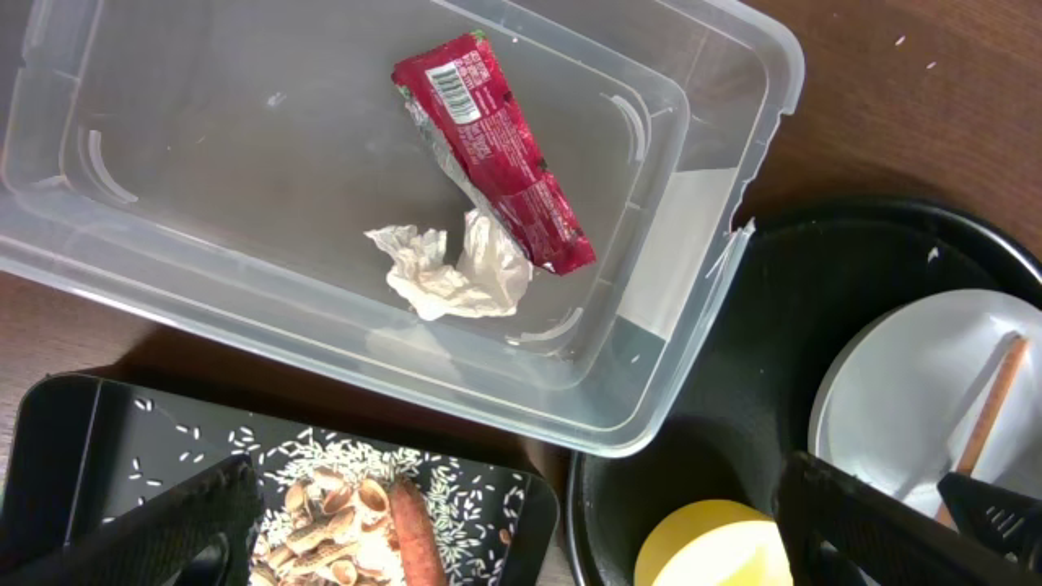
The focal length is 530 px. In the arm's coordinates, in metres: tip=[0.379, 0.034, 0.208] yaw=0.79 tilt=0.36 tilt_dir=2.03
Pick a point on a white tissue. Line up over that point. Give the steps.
White tissue: at (472, 290)
Spot straight below the gripper: (477, 318)
Gap right in the image ≈ -0.003 m
Gap up in the image ≈ 0.014 m
Image right, in the arm's axes = (cos(yaw), sin(yaw)) = (cos(0.79), sin(0.79)) = (0.704, 0.710)
Image up, in the arm's axes = (-sin(yaw), cos(yaw)) = (-0.710, 0.704)
Move = gap right × image right + gap up × image up = -0.003 × (0.704, 0.710) + 0.014 × (-0.710, 0.704) = (-0.012, 0.008) m
Target = tip + move = (0.379, 0.034) + (-0.012, 0.008) = (0.367, 0.042) m
Distance to move = √((-0.012)² + 0.008²) = 0.014 m
Lined up before moving (within 0.02 m)? 0.014 < 0.02, so yes
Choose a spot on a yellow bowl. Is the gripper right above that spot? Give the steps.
Yellow bowl: at (713, 544)
Spot straight below the gripper: (477, 318)
Gap right in the image ≈ 0.136 m
Gap up in the image ≈ -0.133 m
Image right, in the arm's axes = (cos(yaw), sin(yaw)) = (cos(0.79), sin(0.79)) = (0.704, 0.710)
Image up, in the arm's axes = (-sin(yaw), cos(yaw)) = (-0.710, 0.704)
Move = gap right × image right + gap up × image up = 0.136 × (0.704, 0.710) + (-0.133) × (-0.710, 0.704) = (0.190, 0.003) m
Target = tip + move = (0.379, 0.034) + (0.190, 0.003) = (0.569, 0.037) m
Distance to move = √(0.190² + 0.003²) = 0.190 m
Lined up (within 0.02 m)? 0.190 ≥ 0.02, so no
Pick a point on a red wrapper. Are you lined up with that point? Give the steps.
Red wrapper: at (450, 80)
Spot straight below the gripper: (477, 318)
Gap right in the image ≈ -0.014 m
Gap up in the image ≈ 0.121 m
Image right, in the arm's axes = (cos(yaw), sin(yaw)) = (cos(0.79), sin(0.79)) = (0.704, 0.710)
Image up, in the arm's axes = (-sin(yaw), cos(yaw)) = (-0.710, 0.704)
Move = gap right × image right + gap up × image up = -0.014 × (0.704, 0.710) + 0.121 × (-0.710, 0.704) = (-0.096, 0.075) m
Target = tip + move = (0.379, 0.034) + (-0.096, 0.075) = (0.283, 0.109) m
Distance to move = √((-0.096)² + 0.075²) = 0.122 m
Lined up (within 0.02 m)? 0.122 ≥ 0.02, so no
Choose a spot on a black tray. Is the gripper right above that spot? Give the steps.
Black tray: at (840, 262)
Spot straight below the gripper: (477, 318)
Gap right in the image ≈ 0.231 m
Gap up in the image ≈ 0.028 m
Image right, in the arm's axes = (cos(yaw), sin(yaw)) = (cos(0.79), sin(0.79)) = (0.704, 0.710)
Image up, in the arm's axes = (-sin(yaw), cos(yaw)) = (-0.710, 0.704)
Move = gap right × image right + gap up × image up = 0.231 × (0.704, 0.710) + 0.028 × (-0.710, 0.704) = (0.143, 0.184) m
Target = tip + move = (0.379, 0.034) + (0.143, 0.184) = (0.522, 0.218) m
Distance to move = √(0.143² + 0.184²) = 0.233 m
Lined up (within 0.02 m)? 0.233 ≥ 0.02, so no
